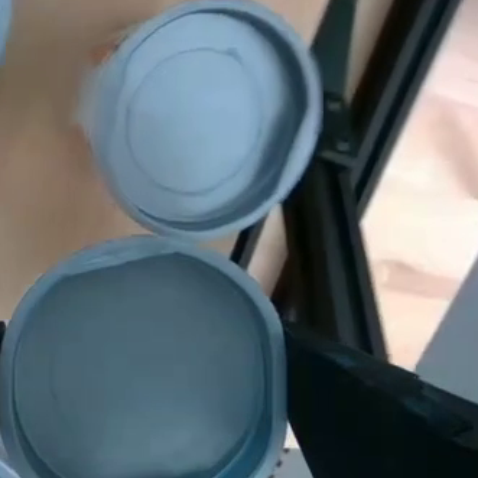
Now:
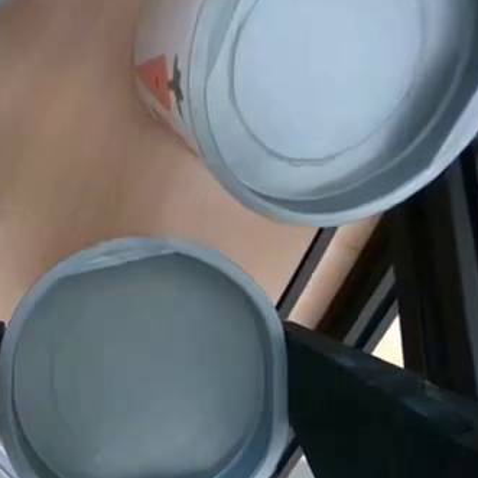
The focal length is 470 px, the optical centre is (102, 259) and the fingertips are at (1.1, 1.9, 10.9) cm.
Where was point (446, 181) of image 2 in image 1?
[317, 202]
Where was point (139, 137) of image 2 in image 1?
[81, 178]
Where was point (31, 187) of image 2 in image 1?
out of view
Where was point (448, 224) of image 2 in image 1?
[320, 235]
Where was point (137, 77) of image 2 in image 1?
[74, 135]
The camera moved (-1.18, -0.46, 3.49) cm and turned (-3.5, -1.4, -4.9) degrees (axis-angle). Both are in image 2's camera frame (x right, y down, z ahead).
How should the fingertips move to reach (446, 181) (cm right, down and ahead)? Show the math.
In image 1: (317, 202)
Lens distortion: small
Without the rotation = (317, 202) rotated by (3.5, 1.4, 4.9) degrees = (338, 191)
Parallax in x = 338 − 446 = -108 px
Pixels from centre = 338 − 102 = 236 px
Depth = (focal length × move right − pixels from centre × move ahead) ÷ parallax = (470 × (-1.18) − 236 × 3.49) ÷ (-108) = (-554.6 − 823.64) ÷ (-108) = -1378.24 ÷ (-108) = 12.8 cm
Right of the camera ≈ 9.5 cm
Down from the camera ≈ -2.2 cm
From the fingertips = (right, down, depth) − fingertips = (9.5, -2.2, 12.8) − (1.1, 1.9, 10.9) = (8.4, -4.1, 1.9) cm
If I closed now, would that point be between the fingertips? no
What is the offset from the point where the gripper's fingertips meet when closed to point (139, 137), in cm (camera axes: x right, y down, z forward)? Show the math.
In image 1: (81, 178)
Lens distortion: small
Without the rotation = (81, 178) rotated by (3.5, 1.4, 4.9) degrees = (101, 147)
Parallax in x = 101 − 139 = -38 px
Pixels from centre = 101 − 102 = -1 px
Depth = (focal length × move right − pixels from centre × move ahead) ÷ parallax = (470 × (-1.18) − (-1) × 3.49) ÷ (-38) = (-554.6 − (-3.49)) ÷ (-38) = -551.11 ÷ (-38) = 14.5 cm
Right of the camera = (x − centre x) × depth ÷ focal length = (139 − 102) × 14.5 ÷ 470 = 1.1 cm
Down from the camera = (y − centre y) × depth ÷ focal length = (137 − 259) × 14.5 ÷ 470 = -3.8 cm
From the fingertips = (right, down, depth) − fingertips = (1.1, -3.8, 14.5) − (1.1, 1.9, 10.9) = (0.0, -5.7, 3.6) cm
If I closed now, would that point be between the fingertips? no
